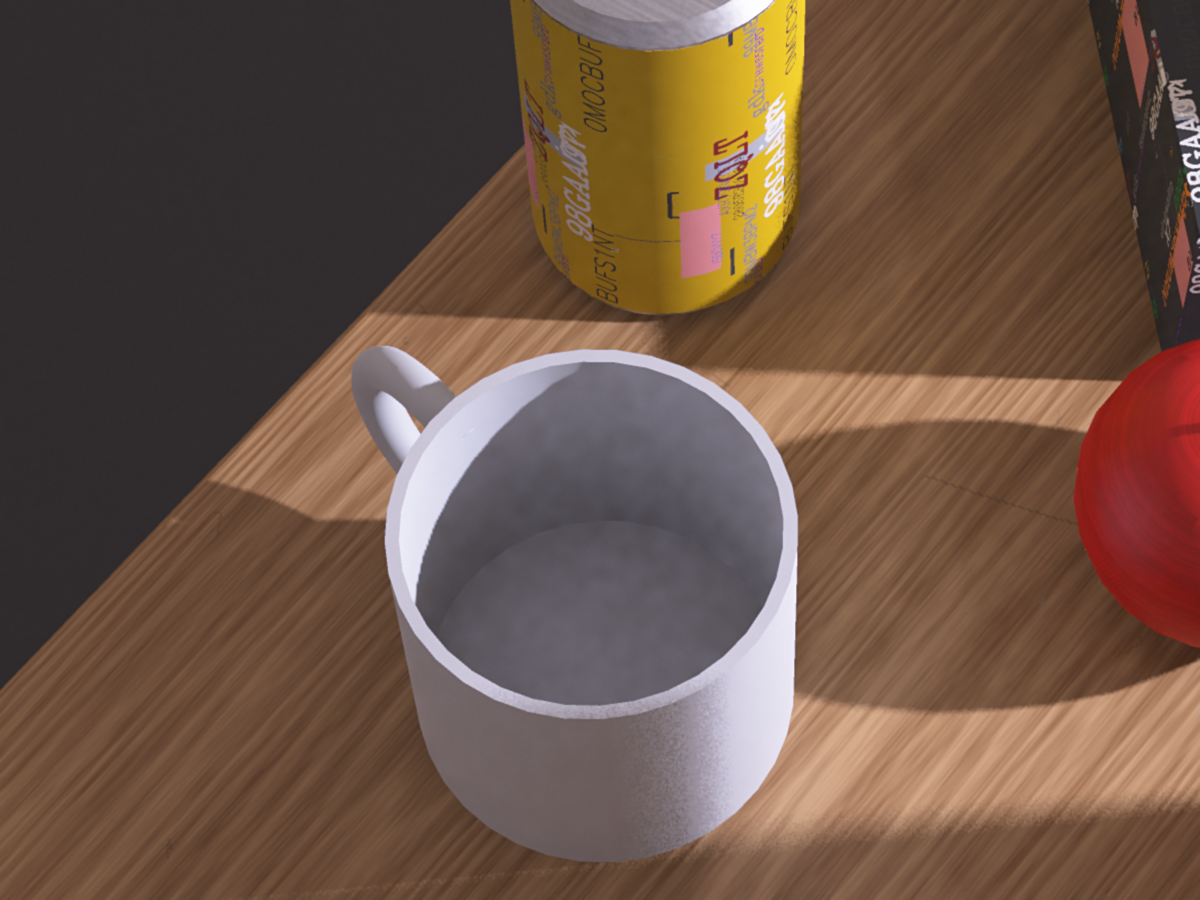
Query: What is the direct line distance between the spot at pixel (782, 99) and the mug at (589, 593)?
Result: Estimated: 12.3 centimetres.
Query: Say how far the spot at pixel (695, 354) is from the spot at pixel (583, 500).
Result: roughly 5.6 centimetres
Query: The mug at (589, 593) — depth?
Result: Depth: 82.3 centimetres.
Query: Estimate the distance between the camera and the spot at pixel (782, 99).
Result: Estimated at 80.0 centimetres.
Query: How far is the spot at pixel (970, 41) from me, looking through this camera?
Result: Estimated at 89.6 centimetres.
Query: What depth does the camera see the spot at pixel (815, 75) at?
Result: It's about 89.3 centimetres away.
